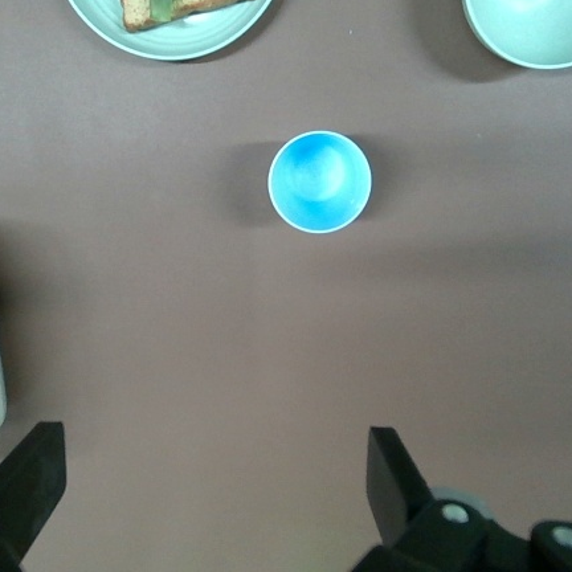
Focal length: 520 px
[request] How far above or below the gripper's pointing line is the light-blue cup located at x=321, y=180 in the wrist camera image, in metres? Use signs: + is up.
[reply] 0.107
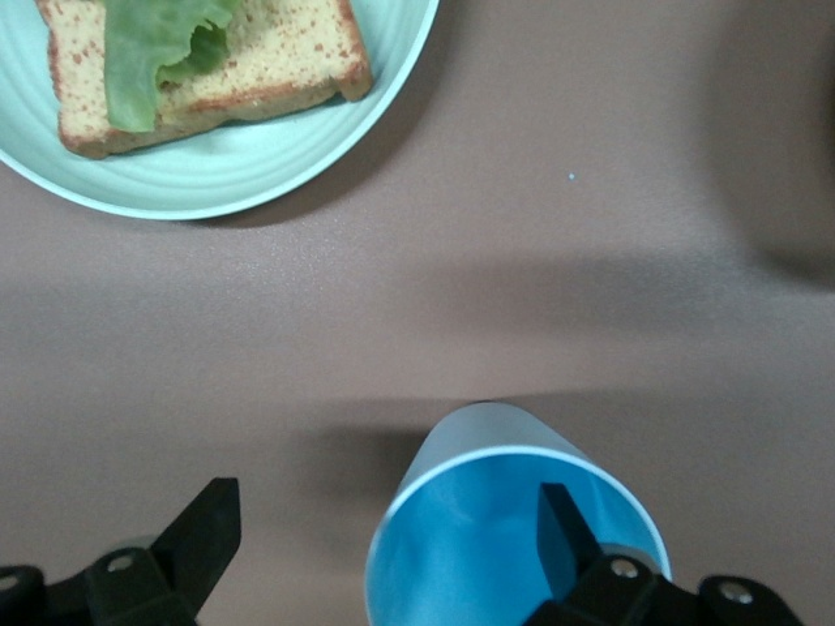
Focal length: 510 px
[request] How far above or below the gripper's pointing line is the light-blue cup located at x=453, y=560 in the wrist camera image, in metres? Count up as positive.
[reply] -0.030
